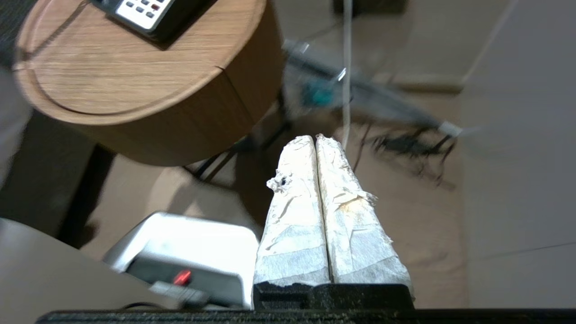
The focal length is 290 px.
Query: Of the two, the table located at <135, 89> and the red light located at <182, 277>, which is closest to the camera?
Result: table
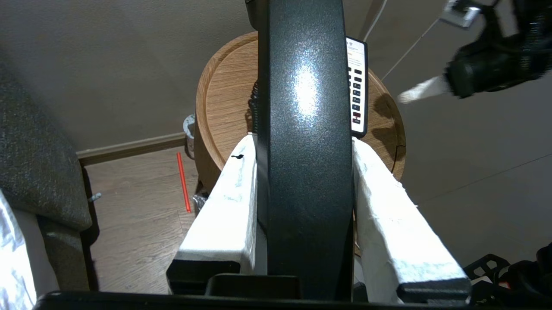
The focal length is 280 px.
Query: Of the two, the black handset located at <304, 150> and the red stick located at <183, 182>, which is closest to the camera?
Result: black handset
